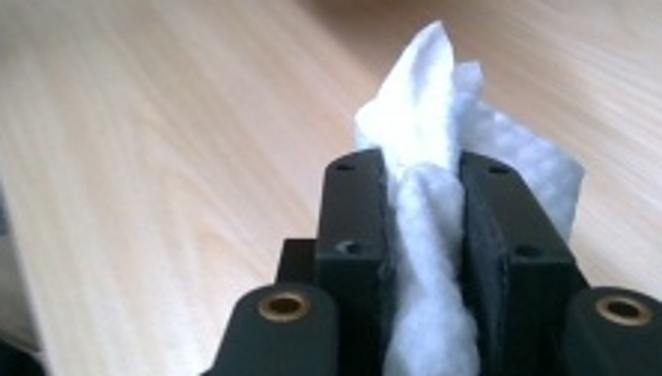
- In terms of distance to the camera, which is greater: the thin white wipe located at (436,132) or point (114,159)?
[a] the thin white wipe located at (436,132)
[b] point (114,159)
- [b]
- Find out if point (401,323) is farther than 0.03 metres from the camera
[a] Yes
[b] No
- [a]
